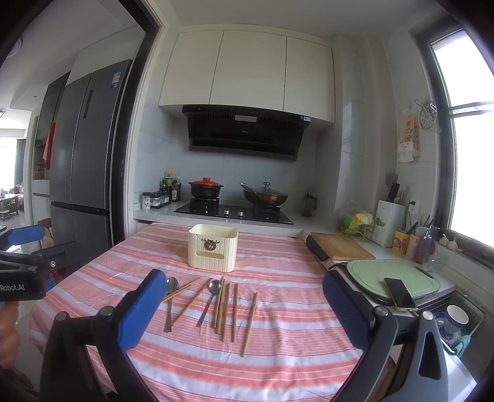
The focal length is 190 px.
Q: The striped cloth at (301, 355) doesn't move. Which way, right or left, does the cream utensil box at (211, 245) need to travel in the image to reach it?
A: right
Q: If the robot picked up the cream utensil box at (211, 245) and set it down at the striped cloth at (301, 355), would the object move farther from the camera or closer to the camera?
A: closer
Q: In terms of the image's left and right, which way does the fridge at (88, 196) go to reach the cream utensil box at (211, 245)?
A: right
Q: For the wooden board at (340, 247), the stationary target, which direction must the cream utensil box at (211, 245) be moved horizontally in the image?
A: right
